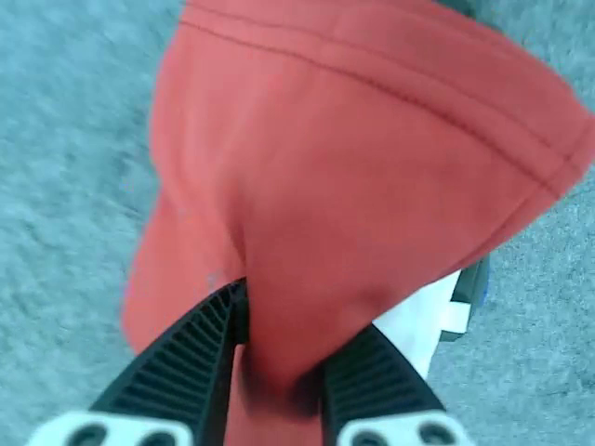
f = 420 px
Operator: Estimate how far the spot at pixel (x=80, y=61) lies from the white shirt near (x=424, y=324) in the physical scene. Use centimeters. Format: JSON
Robot: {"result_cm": 23.8}
Operator: Estimate how far the spot at pixel (x=60, y=229) lies from the spot at pixel (x=148, y=75) in the physical scene. Use centimeters. Format: JSON
Robot: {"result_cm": 10.6}
Operator: Estimate how far the spot at pixel (x=112, y=93) lies from the spot at pixel (x=179, y=416) in the physical scene. Use centimeters. Format: JSON
Robot: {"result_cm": 22.0}
Operator: Estimate how far the spot at pixel (x=470, y=276) lies from the spot at pixel (x=62, y=373) in the physical scene. Use centimeters. Format: JSON
Robot: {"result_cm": 25.1}
Operator: What depth does the camera see the spot at pixel (x=148, y=75) at? Use centimeters. Format: JSON
Robot: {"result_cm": 24.6}
